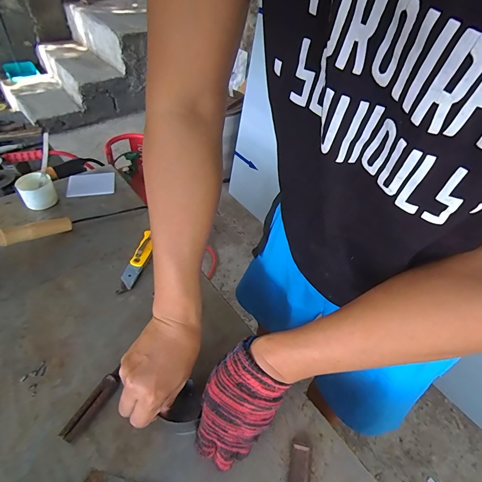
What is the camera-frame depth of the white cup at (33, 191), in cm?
67.0
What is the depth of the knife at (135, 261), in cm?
58.4
